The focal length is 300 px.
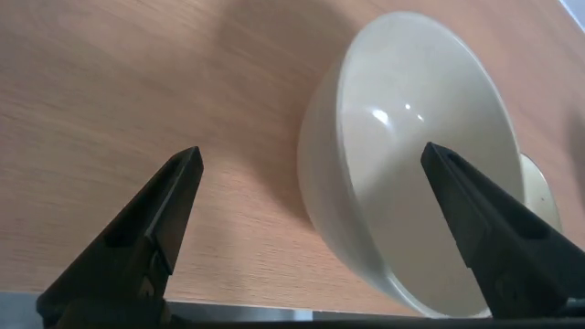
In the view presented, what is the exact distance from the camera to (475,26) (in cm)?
31.5

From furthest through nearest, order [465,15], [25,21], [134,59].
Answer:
1. [465,15]
2. [134,59]
3. [25,21]

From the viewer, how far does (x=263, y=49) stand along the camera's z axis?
0.508 feet

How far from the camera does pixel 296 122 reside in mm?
165

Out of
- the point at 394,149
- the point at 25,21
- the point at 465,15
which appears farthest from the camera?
the point at 465,15

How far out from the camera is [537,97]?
0.39 meters

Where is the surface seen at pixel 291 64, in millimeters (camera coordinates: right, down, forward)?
(0, -56, 162)

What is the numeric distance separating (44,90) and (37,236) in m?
0.06

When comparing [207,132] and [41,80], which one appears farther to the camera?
[207,132]

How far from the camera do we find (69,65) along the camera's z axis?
11.5 cm

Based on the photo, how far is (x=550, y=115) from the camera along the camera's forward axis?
401 millimetres

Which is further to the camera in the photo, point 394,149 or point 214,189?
point 394,149

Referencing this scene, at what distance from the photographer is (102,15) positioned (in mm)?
115

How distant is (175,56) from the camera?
0.444ft

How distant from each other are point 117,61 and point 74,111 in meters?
0.03

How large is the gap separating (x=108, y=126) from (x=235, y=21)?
0.255 feet

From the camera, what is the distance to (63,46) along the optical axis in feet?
0.37

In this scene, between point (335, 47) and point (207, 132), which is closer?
point (207, 132)

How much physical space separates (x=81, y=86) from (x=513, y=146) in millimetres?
216

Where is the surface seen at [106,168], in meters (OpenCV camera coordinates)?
(-0.076, 0.001, 0.123)

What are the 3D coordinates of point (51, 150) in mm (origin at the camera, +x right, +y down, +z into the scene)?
(-92, -6, 113)

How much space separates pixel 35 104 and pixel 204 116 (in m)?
0.06

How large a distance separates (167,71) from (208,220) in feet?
0.24
